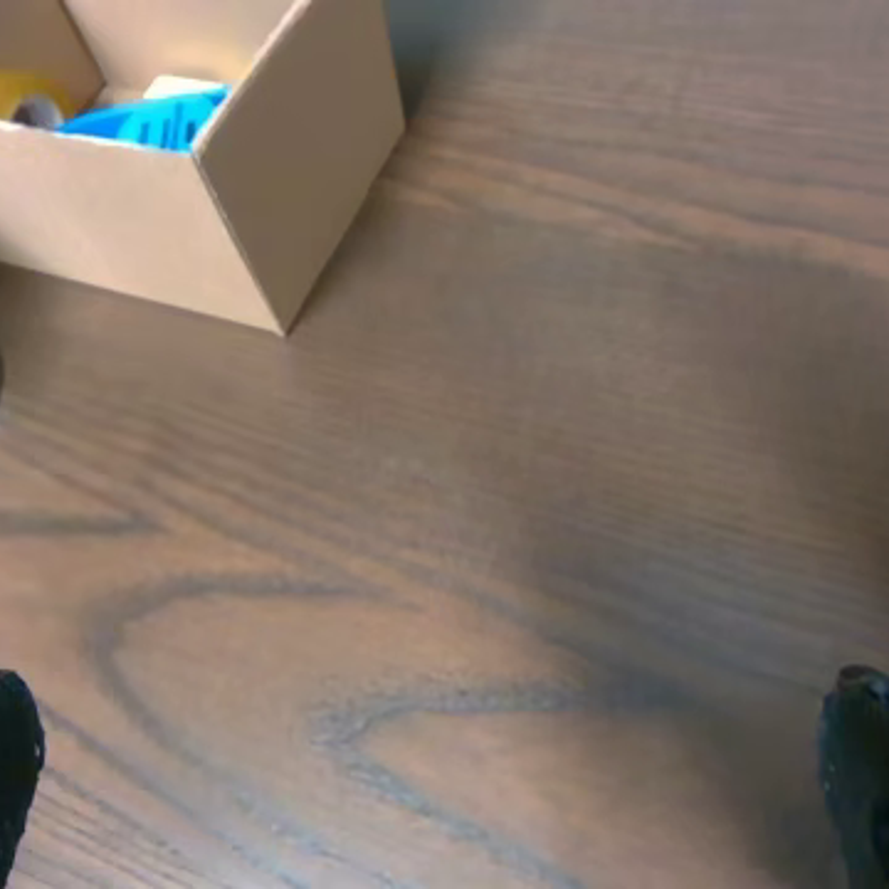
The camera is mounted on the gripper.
- If the yellow tape roll had to be moved to sit on the centre marker, should it go left or right?
= right
- Is a leftward sweep from the image centre the one that risks meeting the yellow tape roll?
= yes
- Suppose the image is cut down the middle and the two halves trade places. Would the box seen at (201,230) then sit in the left-hand half?
= no
